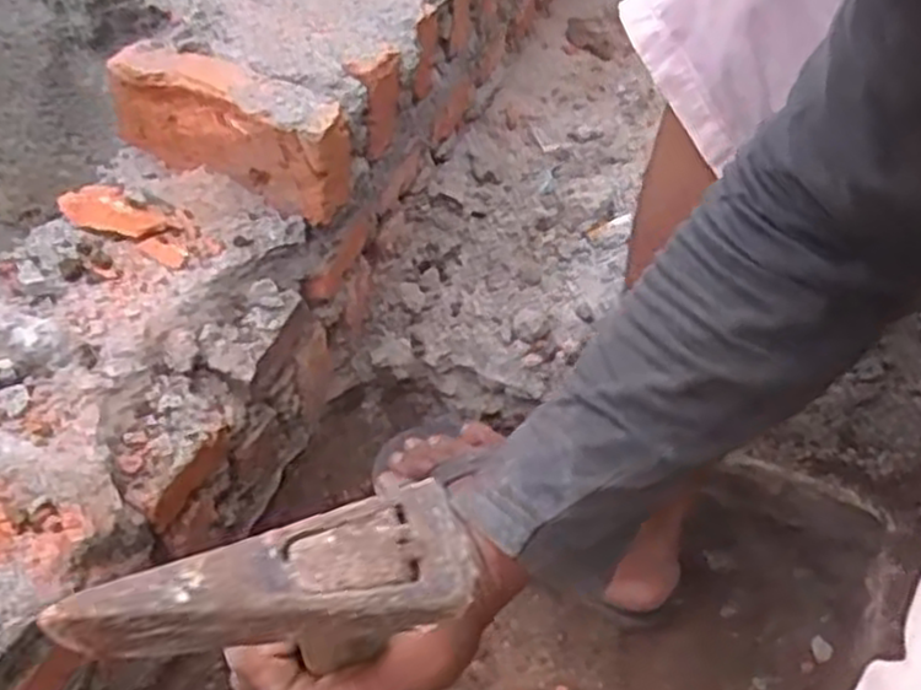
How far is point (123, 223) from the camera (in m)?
0.588
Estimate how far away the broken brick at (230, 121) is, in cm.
60.0
